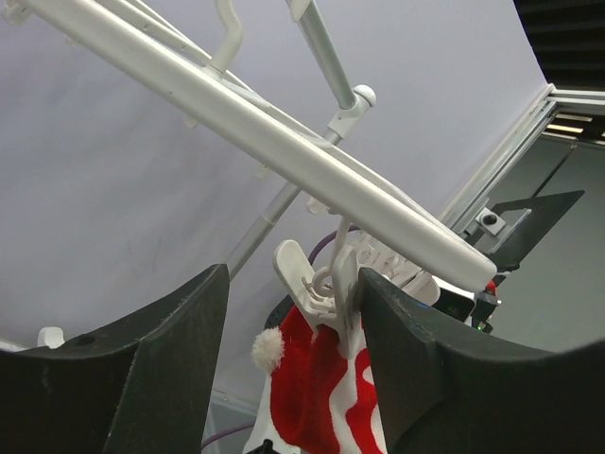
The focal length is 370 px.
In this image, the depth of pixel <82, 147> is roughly 500 millimetres.
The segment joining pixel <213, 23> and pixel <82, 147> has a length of 245 millimetres.
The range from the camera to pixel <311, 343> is 160 millimetres.
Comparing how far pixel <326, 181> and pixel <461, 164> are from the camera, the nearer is pixel <326, 181>.
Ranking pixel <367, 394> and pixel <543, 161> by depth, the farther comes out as pixel <543, 161>.
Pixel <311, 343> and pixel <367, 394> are 41 millimetres apart.
